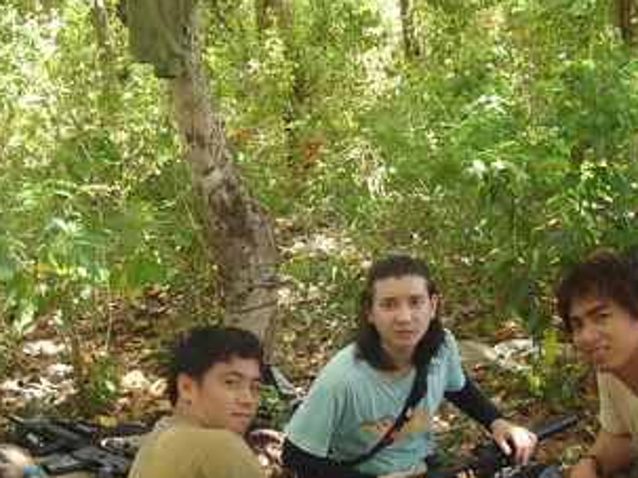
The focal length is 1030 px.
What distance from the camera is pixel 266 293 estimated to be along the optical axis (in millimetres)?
5896

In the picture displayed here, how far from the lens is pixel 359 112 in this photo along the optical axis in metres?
7.96

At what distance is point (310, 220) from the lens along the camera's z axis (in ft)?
22.7

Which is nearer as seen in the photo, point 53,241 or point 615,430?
point 615,430

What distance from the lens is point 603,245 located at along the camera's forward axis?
15.9 ft

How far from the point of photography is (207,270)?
21.2 ft

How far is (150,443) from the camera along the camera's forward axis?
297 cm

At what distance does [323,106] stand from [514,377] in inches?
162

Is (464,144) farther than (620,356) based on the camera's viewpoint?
Yes

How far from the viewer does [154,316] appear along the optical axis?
272 inches

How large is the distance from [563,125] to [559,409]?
4.62 feet

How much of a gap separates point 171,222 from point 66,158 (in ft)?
2.33

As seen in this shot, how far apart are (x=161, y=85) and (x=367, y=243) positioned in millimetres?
2025

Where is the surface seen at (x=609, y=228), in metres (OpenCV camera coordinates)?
(1.36, -0.04, 4.87)

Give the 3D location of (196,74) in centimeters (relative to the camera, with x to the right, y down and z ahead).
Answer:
(-67, -89, 570)

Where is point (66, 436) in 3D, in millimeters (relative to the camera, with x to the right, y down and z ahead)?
(-1234, 965, 4923)

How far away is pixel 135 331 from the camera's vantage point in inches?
268

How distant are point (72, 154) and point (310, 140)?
2.53 meters

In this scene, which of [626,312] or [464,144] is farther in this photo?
[464,144]

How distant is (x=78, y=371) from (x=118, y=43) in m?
5.72

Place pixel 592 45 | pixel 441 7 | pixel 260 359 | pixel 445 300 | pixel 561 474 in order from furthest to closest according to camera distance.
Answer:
1. pixel 441 7
2. pixel 592 45
3. pixel 445 300
4. pixel 561 474
5. pixel 260 359

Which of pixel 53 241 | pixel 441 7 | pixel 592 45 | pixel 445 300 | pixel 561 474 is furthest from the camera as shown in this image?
pixel 441 7

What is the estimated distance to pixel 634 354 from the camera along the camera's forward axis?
3245 mm
